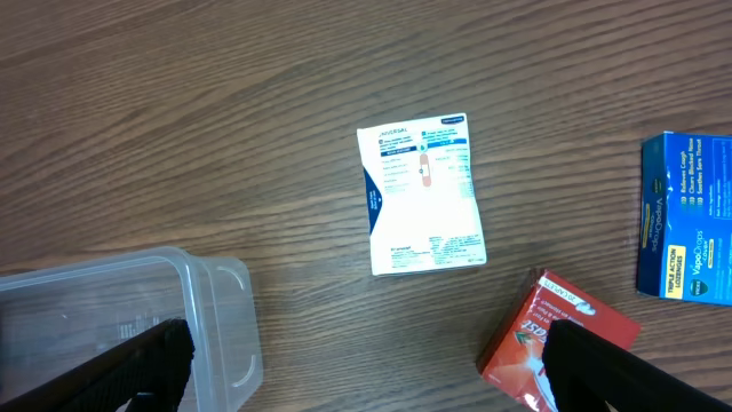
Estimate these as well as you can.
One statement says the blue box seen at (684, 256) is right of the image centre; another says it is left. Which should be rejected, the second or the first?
the second
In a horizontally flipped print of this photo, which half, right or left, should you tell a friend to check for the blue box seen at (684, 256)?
left
